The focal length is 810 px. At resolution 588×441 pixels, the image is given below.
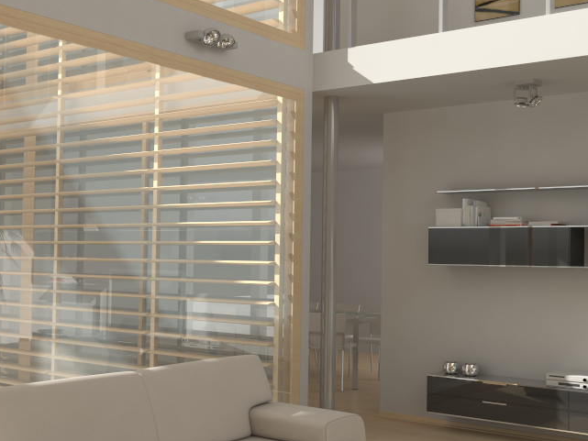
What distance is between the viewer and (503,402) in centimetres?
611

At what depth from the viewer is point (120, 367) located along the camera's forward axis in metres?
4.93

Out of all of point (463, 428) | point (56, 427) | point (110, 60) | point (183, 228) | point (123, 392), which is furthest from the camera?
point (463, 428)

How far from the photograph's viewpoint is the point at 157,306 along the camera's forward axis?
5157 millimetres

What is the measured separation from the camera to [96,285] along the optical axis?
189 inches

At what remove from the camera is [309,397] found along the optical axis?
8097 millimetres

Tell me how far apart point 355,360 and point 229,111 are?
3830 millimetres

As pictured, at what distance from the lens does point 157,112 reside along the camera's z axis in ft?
17.0

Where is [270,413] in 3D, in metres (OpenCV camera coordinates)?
(-0.13, 1.04, 4.38)

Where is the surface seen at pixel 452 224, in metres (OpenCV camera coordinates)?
(1.28, 0.03, 6.47)

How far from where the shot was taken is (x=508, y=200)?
21.2 ft

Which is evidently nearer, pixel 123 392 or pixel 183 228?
pixel 123 392

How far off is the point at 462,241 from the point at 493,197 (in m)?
0.49

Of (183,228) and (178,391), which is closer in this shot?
(178,391)

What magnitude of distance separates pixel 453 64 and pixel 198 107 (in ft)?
5.83

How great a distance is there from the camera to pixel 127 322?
4.98 m

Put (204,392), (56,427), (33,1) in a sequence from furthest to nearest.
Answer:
(33,1)
(204,392)
(56,427)

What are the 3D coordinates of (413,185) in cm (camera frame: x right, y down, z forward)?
(104, -30, 705)

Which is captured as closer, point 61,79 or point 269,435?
point 269,435

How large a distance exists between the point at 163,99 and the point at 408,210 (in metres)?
2.68

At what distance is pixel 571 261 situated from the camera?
584cm

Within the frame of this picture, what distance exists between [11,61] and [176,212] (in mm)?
1380

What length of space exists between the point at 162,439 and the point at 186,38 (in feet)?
8.67
